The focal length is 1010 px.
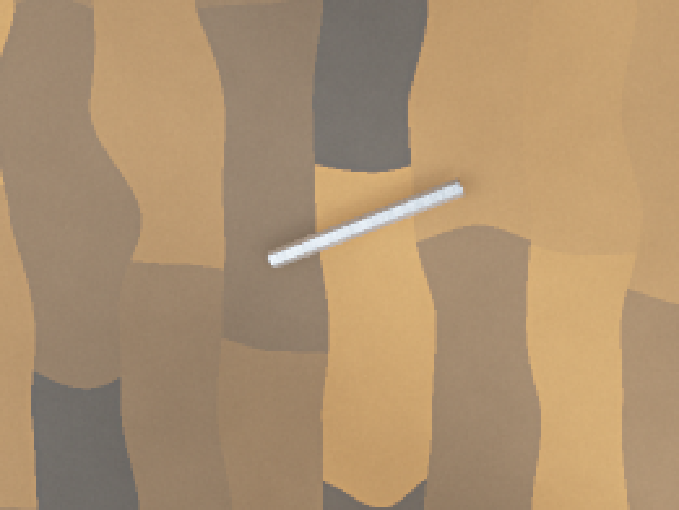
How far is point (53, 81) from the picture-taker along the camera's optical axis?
0.19 meters

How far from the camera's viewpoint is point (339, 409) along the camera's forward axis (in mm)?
193

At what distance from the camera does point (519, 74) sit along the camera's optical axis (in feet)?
0.59

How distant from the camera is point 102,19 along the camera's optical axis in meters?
0.19

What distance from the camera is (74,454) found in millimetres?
203

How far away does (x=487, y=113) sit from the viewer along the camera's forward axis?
0.18 m

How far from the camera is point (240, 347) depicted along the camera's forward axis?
195 millimetres

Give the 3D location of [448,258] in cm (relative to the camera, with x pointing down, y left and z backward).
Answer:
(0.1, -2.0, -18.6)

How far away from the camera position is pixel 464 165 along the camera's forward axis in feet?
0.60

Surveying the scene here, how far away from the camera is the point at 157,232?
0.637ft
